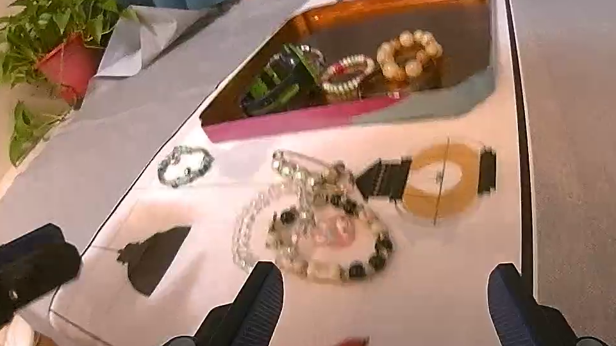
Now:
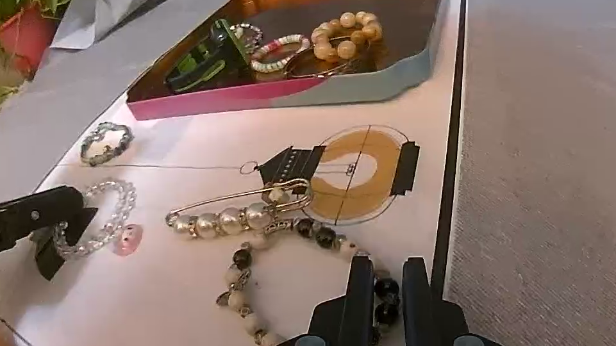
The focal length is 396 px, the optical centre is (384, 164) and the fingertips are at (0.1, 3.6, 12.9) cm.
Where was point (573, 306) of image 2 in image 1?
out of view
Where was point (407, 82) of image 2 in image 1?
[477, 96]
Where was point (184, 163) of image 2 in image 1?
[273, 180]
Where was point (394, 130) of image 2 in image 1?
[471, 140]
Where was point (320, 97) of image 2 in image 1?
[396, 113]
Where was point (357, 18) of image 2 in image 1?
[415, 37]
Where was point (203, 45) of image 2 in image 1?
[271, 69]
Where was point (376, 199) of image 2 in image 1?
[466, 200]
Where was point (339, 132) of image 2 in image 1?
[421, 144]
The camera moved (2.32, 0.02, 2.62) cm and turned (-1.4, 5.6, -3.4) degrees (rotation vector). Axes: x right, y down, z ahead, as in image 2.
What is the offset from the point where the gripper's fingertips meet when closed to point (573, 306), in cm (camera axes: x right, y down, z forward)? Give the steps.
Match in image 1: out of view, so can't triangulate
Depth ≈ 11.2 cm
Right of the camera ≈ 6.1 cm
Down from the camera ≈ 4.6 cm
From the fingertips = (right, down, depth) - fingertips = (6.1, 4.6, 11.2) - (0.1, 3.6, 12.9) = (6.0, 1.0, -1.7) cm
Between the fingers? no
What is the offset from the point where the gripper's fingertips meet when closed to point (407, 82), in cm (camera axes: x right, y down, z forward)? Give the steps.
Match in image 1: (477, 96)
Lens distortion: too large to triangulate
Depth ≈ 21.6 cm
Right of the camera = (x - centre x) · depth / focal length = (407 - 384) · 21.6 / 396 = 1.3 cm
Down from the camera = (y - centre y) · depth / focal length = (82 - 164) · 21.6 / 396 = -4.5 cm
From the fingertips = (right, down, depth) - fingertips = (1.3, -4.5, 21.6) - (0.1, 3.6, 12.9) = (1.2, -8.1, 8.7) cm
Between the fingers? no
